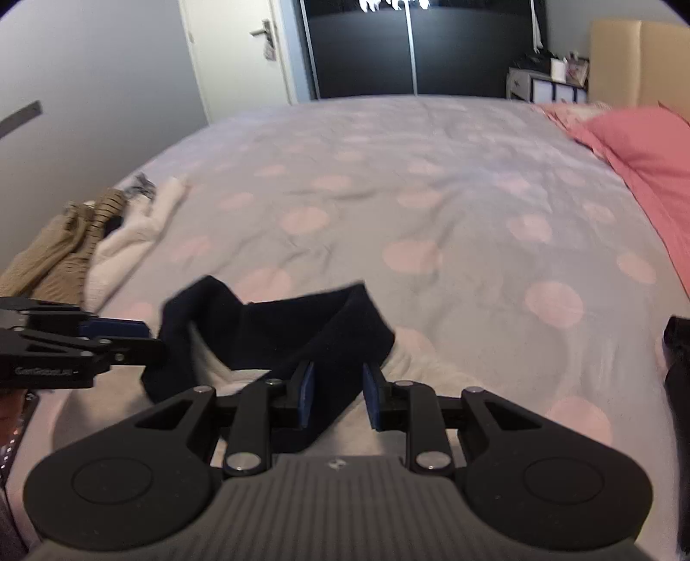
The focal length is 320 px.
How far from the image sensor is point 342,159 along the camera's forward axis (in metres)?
0.654

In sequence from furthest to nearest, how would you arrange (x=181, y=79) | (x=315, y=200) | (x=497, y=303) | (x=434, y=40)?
(x=181, y=79) > (x=434, y=40) > (x=315, y=200) > (x=497, y=303)

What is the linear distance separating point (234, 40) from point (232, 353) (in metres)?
2.704

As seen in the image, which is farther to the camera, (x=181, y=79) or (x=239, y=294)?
(x=181, y=79)

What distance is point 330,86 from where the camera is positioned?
6.938 feet

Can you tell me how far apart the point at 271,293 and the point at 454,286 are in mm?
199

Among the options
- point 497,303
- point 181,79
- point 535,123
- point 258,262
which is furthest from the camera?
point 181,79

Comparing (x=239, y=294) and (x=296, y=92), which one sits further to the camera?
(x=296, y=92)

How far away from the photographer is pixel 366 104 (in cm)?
115.2

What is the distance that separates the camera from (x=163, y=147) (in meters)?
1.979

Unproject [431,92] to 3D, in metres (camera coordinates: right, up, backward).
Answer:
(0.657, 1.415, -1.941)

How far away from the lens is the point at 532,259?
34.3 centimetres

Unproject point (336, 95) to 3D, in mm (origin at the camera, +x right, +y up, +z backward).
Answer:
(-23, 1484, -2154)

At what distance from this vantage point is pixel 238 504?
0.044 meters

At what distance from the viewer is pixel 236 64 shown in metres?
2.018

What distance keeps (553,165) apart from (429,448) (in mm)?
727

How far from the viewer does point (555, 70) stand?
3.585 ft

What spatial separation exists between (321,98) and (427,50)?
0.897 meters

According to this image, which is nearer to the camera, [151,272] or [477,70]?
[151,272]

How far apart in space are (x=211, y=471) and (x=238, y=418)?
1.9 cm

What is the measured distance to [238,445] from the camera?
0.061 metres

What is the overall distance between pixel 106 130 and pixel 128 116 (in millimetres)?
211

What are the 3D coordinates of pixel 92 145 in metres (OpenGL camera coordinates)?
(-1.489, 0.871, -1.380)
